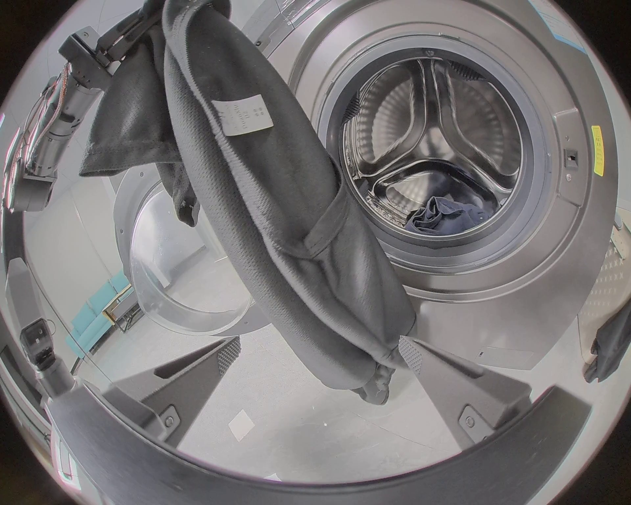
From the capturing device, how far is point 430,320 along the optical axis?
1.000 feet

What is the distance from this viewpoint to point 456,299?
23.7cm

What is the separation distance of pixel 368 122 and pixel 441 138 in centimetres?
21.2

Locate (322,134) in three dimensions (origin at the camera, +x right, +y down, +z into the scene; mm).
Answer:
(11, -181, 232)

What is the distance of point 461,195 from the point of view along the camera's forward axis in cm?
39.3

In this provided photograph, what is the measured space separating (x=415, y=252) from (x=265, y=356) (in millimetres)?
628

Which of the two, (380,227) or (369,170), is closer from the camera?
(380,227)

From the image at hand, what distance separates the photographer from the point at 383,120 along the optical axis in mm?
388

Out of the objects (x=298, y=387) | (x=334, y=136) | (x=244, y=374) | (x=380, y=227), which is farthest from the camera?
(x=244, y=374)

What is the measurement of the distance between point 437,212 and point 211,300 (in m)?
0.53

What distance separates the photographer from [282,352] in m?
0.57

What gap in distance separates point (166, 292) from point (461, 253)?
568 millimetres

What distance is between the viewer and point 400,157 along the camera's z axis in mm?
418

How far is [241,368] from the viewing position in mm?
565

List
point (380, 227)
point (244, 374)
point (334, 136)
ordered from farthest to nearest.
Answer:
point (244, 374) > point (380, 227) > point (334, 136)

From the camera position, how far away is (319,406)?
0.36m

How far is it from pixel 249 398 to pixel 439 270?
2.174 feet

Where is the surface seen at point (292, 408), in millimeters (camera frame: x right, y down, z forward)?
(-67, 451, 383)

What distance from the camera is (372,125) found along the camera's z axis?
1.372 ft

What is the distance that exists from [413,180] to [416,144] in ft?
0.38

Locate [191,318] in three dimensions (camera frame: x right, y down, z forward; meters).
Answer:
(-0.283, 0.151, 0.321)

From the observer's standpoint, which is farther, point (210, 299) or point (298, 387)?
point (298, 387)

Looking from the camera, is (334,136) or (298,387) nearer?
(334,136)
